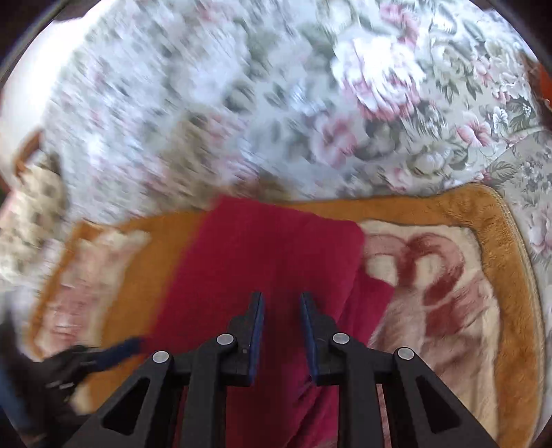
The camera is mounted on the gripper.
Pixel (404, 343) appears at a camera distance of fifteen centimetres.
Of pixel (146, 189) and pixel (122, 335), the shallower in depth is pixel (122, 335).
The photo places pixel (218, 77) at a depth of twenty-three centimetres.
The estimated depth of pixel (429, 154) from the camera is twenty centimetres.
